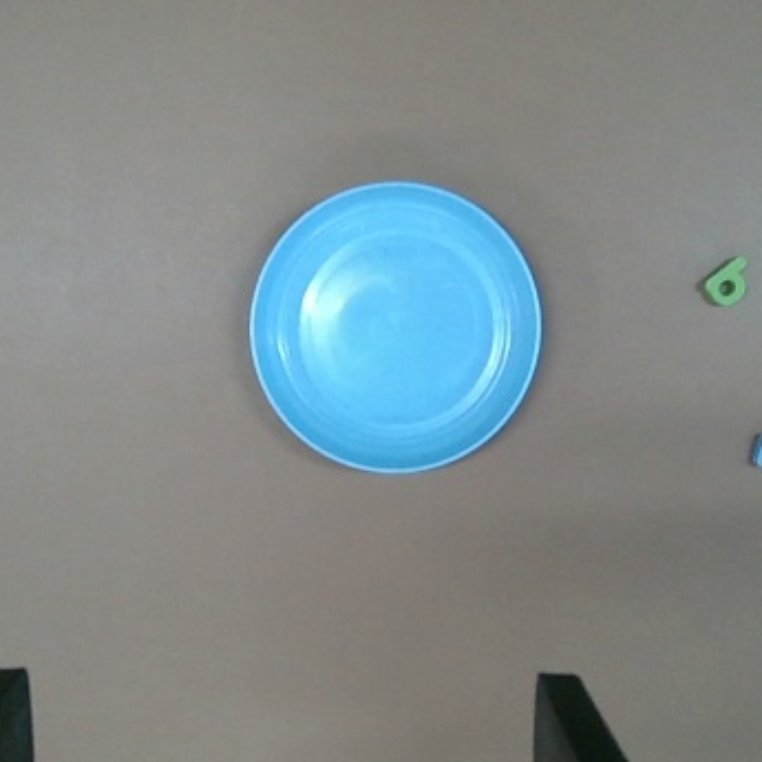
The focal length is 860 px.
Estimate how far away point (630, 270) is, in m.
0.60
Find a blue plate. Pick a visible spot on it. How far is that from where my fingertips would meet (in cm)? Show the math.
Where the fingertips would meet: at (282, 722), depth ≈ 16.4 cm
Blue plate: at (396, 310), depth ≈ 60.6 cm
Forward = object depth − fingertip depth = 60.6 − 16.4 = 44.2 cm
Right of the fingertips ≈ 5.3 cm
Down from the fingertips ≈ -12.4 cm
Distance = √(forward² + right² + down²) = √(44.2² + 5.3² + (-12.4)²) = 46.2 cm
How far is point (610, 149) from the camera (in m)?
0.60
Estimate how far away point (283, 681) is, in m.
0.64
